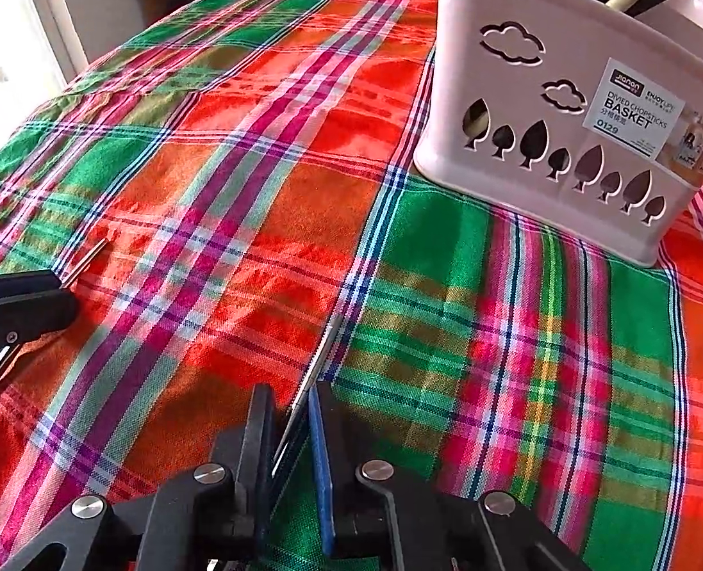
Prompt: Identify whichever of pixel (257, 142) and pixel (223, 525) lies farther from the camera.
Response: Pixel (257, 142)

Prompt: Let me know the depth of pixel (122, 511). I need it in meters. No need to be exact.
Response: Approx. 0.06 m

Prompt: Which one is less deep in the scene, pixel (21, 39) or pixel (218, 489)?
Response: Pixel (218, 489)

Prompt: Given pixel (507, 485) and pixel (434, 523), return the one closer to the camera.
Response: Pixel (434, 523)

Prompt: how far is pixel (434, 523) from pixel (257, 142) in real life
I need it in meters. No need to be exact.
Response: Approx. 0.19 m

